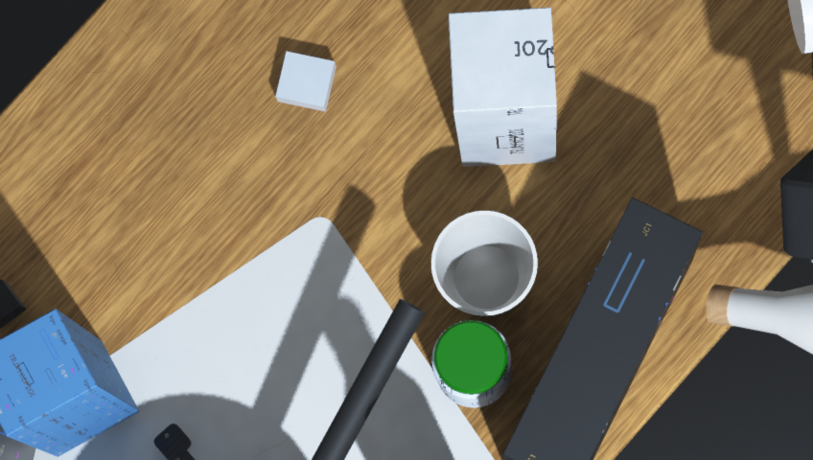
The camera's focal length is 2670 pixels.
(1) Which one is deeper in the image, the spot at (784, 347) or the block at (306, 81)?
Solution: Farther: the spot at (784, 347)
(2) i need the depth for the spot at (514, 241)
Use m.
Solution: 2.1 meters, roughly.
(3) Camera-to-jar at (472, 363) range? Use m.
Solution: Maybe 2.0 meters.
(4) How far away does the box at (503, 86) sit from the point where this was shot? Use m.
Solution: The box at (503, 86) sits about 1.9 meters away.
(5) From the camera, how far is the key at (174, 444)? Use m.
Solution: 2.1 meters from the camera.
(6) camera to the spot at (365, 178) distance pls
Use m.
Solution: I'd say 2.1 meters.
